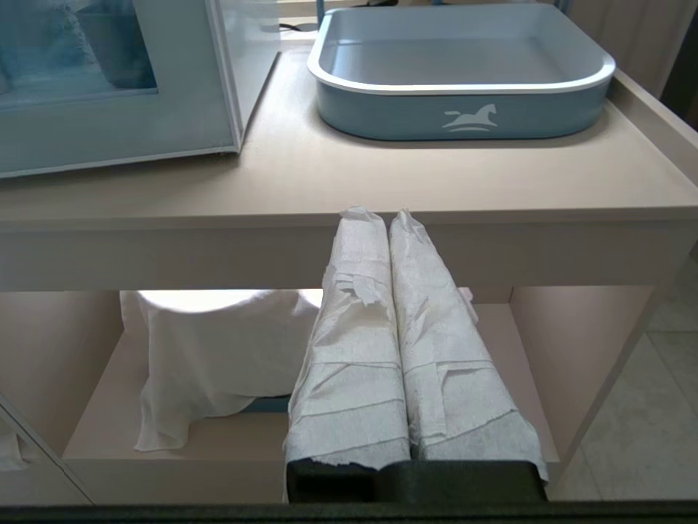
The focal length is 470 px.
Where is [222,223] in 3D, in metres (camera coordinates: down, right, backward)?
(-0.035, -0.116, -0.432)

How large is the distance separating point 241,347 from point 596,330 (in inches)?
19.83

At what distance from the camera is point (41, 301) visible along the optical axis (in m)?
0.735

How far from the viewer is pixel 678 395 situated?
4.194ft

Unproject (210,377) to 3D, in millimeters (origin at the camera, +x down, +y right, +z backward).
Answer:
(184, -221, -752)

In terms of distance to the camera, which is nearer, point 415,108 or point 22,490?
point 415,108

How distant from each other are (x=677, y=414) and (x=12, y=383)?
148.4 centimetres

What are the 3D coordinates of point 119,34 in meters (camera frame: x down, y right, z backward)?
(-0.227, -0.230, -0.470)

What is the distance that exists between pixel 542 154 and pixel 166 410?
681 millimetres

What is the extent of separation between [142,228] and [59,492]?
70.1 cm

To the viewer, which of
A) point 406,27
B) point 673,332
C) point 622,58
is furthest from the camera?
point 673,332

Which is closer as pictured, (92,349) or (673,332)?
(92,349)

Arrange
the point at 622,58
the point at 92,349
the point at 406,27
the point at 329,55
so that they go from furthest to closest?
the point at 622,58 → the point at 92,349 → the point at 406,27 → the point at 329,55

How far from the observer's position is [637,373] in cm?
132.2

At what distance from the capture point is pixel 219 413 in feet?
2.616

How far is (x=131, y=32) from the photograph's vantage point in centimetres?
46.1

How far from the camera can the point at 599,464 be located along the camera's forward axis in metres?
1.151

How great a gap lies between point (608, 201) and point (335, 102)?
0.294m

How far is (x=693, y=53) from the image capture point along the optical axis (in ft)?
6.476

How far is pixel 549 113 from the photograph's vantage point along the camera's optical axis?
49.5 cm

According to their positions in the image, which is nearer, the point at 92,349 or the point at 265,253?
the point at 265,253

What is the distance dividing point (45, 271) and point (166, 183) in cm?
16.1

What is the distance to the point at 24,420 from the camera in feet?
2.314
